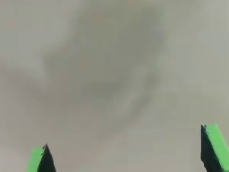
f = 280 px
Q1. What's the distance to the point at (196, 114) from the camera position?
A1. Approximately 433 mm

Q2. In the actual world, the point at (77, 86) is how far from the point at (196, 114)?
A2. Approximately 200 mm

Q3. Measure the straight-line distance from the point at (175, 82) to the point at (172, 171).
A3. Approximately 159 mm

